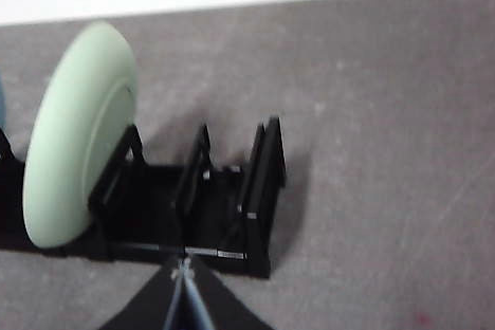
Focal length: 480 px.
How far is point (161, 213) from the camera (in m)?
0.460
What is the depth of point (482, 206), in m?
0.396
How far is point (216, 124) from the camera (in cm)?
56.1
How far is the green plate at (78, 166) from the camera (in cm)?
38.3
